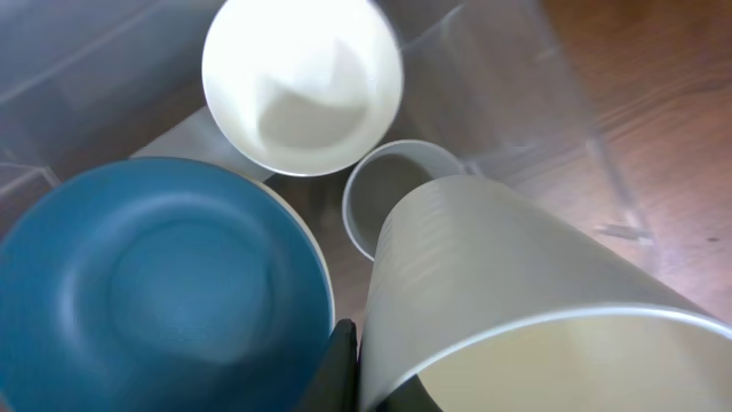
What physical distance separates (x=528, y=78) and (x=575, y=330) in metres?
0.258

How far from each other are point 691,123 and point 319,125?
339mm

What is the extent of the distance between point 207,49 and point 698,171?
0.428 meters

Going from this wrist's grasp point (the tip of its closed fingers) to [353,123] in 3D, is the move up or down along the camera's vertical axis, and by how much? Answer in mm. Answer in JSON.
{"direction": "up", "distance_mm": 95}

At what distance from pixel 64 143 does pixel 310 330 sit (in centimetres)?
23.2

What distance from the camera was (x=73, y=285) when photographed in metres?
0.255

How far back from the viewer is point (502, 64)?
1.019ft

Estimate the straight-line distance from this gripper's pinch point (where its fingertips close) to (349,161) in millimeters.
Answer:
160

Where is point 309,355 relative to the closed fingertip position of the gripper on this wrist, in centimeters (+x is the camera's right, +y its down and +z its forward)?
(-3.9, 6.9, 16.1)

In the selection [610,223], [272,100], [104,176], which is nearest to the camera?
[104,176]

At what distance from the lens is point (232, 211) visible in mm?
262

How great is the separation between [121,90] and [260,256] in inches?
6.43

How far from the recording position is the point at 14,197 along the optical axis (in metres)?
0.278

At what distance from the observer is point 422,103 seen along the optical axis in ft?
1.005

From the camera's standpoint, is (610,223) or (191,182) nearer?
(191,182)

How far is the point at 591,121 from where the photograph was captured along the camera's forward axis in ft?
1.069

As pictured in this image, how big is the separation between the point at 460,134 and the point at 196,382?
0.285 meters

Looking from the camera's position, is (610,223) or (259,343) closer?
(259,343)

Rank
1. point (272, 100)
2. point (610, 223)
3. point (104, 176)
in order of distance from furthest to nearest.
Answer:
point (610, 223) → point (272, 100) → point (104, 176)

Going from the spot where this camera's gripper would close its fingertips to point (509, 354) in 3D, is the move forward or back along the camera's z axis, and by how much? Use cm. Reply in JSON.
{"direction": "forward", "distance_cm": 2.9}

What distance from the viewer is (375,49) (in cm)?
24.3

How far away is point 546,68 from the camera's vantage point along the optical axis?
0.315 m

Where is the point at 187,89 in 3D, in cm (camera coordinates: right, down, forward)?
(-13.8, -9.0, 28.2)

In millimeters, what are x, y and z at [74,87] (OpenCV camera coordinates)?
(-219, -89, 274)

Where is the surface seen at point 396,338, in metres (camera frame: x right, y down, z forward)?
(0.005, 0.025, 0.071)

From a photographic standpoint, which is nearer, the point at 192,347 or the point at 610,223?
the point at 192,347

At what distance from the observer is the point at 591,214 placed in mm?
336
